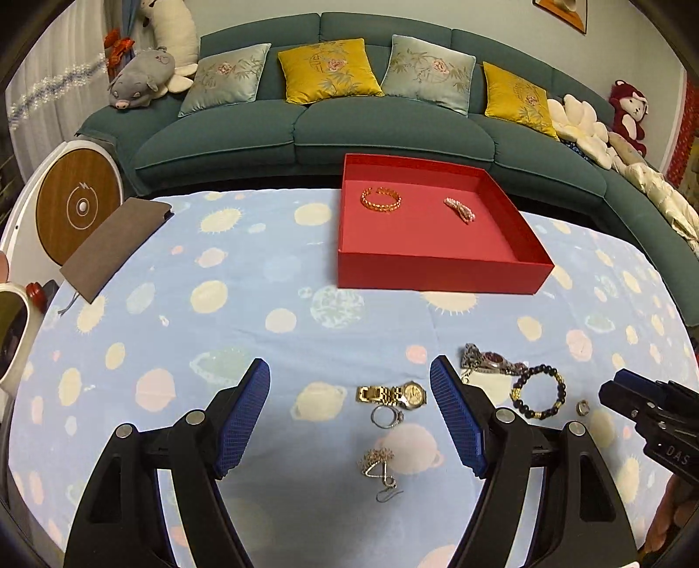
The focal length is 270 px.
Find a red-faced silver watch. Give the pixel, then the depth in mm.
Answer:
(491,361), 216 mm

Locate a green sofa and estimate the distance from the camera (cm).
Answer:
(305,127), 76.2 cm

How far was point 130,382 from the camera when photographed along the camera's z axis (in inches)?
7.37

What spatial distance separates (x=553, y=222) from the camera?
0.394 metres

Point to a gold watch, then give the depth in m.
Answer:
[393,394], 0.202 m

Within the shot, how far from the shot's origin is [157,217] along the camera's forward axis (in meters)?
0.335

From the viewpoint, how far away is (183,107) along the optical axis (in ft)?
2.895

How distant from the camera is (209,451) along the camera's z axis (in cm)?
6.2

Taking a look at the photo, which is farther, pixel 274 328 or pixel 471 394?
pixel 274 328

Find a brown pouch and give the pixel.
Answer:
(114, 246)

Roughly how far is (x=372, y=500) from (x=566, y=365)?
0.236m

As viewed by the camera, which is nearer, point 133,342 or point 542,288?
point 133,342

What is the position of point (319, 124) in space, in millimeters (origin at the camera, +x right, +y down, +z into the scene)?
(-104, -554, 761)

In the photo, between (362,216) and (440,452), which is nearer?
(440,452)

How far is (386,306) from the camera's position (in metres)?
0.261

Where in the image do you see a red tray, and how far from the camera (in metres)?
[437,272], 0.251 metres

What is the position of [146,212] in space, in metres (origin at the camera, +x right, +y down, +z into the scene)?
(-0.341, -0.136, 0.340)

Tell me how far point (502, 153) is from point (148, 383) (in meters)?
1.104

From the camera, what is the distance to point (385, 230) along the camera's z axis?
0.337m

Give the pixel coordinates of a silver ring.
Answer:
[385,417]

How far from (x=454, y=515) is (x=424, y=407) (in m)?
0.095

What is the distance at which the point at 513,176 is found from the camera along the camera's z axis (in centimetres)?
80.8

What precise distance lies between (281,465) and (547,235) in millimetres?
488
